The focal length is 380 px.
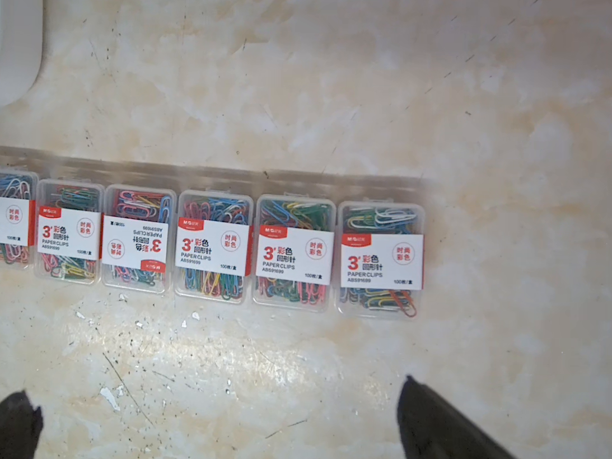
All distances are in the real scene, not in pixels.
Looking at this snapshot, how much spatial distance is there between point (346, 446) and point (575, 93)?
0.875ft

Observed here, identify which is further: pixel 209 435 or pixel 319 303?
pixel 209 435

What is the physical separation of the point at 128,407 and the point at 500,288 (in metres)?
0.28

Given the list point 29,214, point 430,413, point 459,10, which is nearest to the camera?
point 430,413

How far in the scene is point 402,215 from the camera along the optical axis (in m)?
0.26

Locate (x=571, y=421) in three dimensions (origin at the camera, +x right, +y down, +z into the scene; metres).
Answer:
(0.166, 0.115, 0.305)

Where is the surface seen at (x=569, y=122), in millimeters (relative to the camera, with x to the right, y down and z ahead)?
(159, -64, 277)

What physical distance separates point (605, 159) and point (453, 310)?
126 mm

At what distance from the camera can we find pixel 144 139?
0.26 m

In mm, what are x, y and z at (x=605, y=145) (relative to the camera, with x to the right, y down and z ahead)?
(179, -51, 281)

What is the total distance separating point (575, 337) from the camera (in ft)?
0.97

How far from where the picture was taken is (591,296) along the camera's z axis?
11.56 inches

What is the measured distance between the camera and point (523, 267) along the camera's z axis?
289 millimetres

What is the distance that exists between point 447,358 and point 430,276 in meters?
0.06

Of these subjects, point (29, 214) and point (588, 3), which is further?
point (588, 3)

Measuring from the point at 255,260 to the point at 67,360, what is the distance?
17.8cm

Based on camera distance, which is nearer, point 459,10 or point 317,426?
point 459,10

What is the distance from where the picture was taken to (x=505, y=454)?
8.2 centimetres

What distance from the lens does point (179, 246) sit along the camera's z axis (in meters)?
0.25

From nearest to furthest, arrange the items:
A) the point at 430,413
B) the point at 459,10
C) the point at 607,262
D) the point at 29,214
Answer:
the point at 430,413 → the point at 29,214 → the point at 459,10 → the point at 607,262

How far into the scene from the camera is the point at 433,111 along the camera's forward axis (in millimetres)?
271

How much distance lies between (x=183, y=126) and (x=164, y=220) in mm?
68

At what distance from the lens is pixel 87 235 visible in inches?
9.49
